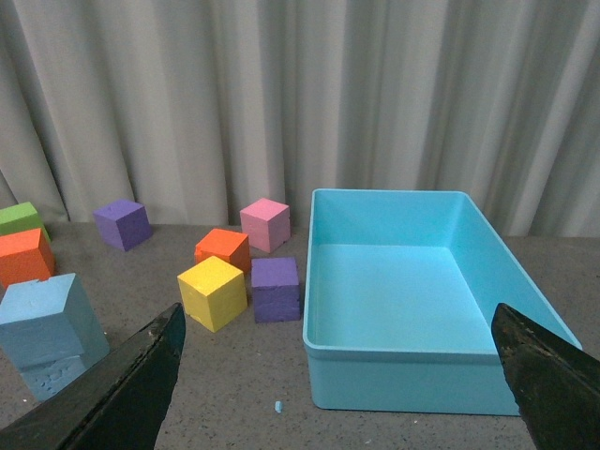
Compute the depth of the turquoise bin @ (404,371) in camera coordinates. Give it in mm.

329 millimeters

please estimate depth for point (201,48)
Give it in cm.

57.1 centimeters

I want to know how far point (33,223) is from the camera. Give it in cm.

62.9 centimeters

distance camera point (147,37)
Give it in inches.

21.8 inches

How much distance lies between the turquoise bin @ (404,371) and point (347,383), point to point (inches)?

2.1 inches

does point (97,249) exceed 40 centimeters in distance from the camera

yes

